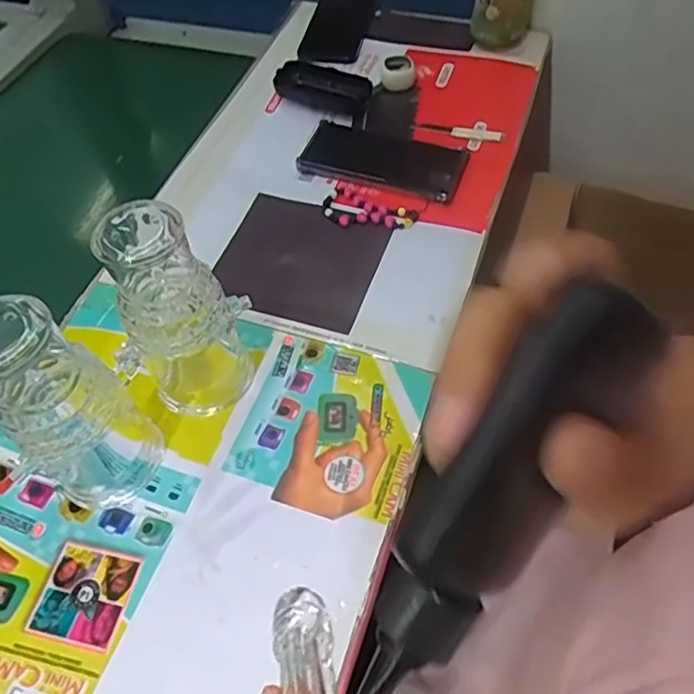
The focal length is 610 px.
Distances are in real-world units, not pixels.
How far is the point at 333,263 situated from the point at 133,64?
0.63 meters

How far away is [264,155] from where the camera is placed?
0.64 meters

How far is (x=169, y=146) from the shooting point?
1.03m

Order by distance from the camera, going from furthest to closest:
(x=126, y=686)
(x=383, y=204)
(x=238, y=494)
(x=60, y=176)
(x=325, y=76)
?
(x=60, y=176) → (x=325, y=76) → (x=383, y=204) → (x=238, y=494) → (x=126, y=686)

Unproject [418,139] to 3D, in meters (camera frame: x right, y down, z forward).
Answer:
(0.075, -0.218, 0.644)

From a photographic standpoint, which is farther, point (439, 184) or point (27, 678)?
point (439, 184)

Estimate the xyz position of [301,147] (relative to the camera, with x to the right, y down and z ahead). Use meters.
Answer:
(-0.048, -0.210, 0.648)

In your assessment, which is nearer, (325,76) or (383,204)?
(383,204)

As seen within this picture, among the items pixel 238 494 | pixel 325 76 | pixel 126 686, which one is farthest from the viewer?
pixel 325 76

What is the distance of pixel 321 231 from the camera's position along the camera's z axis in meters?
0.59

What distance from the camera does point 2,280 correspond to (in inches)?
35.16

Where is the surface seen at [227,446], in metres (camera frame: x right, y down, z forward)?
(-0.092, 0.077, 0.474)

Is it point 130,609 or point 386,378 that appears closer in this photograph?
point 130,609

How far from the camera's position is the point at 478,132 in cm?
65.4

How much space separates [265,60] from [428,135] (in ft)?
0.71

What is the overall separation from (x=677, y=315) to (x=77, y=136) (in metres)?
0.89

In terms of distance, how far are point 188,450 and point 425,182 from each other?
35.6 cm

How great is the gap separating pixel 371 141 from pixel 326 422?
1.095ft

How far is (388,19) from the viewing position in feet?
2.58

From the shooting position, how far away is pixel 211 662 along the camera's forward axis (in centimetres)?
39.1

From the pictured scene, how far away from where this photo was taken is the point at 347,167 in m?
0.64

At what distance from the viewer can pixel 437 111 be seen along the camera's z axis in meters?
0.67

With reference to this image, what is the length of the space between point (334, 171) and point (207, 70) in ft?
1.42
